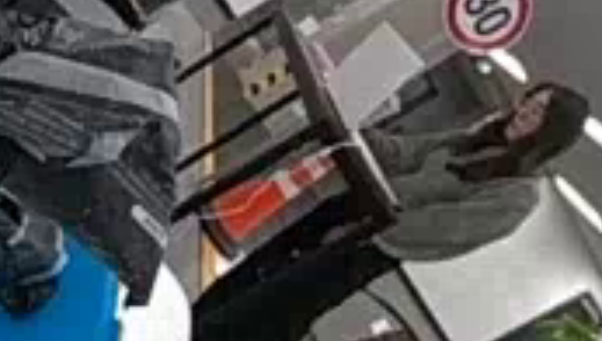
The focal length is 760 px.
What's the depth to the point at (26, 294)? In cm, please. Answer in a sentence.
It's 51.4 centimetres away.
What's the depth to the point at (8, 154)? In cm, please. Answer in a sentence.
It's 18.0 centimetres away.
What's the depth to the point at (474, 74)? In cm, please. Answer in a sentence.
It's 748.8 centimetres away.
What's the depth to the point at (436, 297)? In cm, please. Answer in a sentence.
It's 751.8 centimetres away.
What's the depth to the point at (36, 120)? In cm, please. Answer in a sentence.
It's 17.4 centimetres away.
